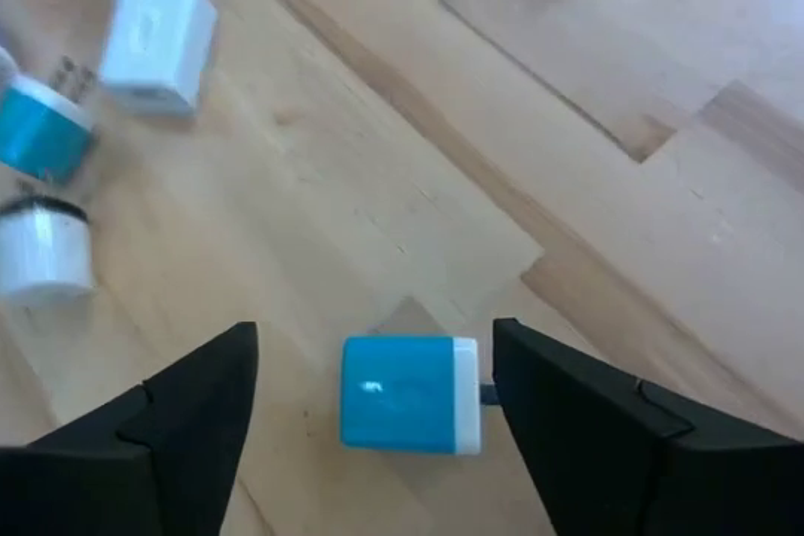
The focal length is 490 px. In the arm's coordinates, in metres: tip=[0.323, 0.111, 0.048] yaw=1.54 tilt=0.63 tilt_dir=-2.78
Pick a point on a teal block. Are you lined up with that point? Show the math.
Teal block: at (410, 393)
Spot straight below the gripper: (407, 353)
Offset right in the image ≈ 0.000 m
Offset up in the image ≈ -0.011 m
Image right, in the arm's axes = (cos(yaw), sin(yaw)) = (cos(1.54), sin(1.54)) = (0.031, 1.000)
Image up, in the arm's axes = (-sin(yaw), cos(yaw)) = (-1.000, 0.031)
Move = offset right * image right + offset up * image up = 0.000 * (0.031, 1.000) + (-0.011) * (-1.000, 0.031) = (0.011, 0.000) m
New position = tip + move = (0.323, 0.111) + (0.011, 0.000) = (0.334, 0.111) m
Length of the move = sqrt(0.011^2 + 0.000^2) = 0.011 m
Lined up (within 0.02 m)? 0.011 < 0.02, so yes
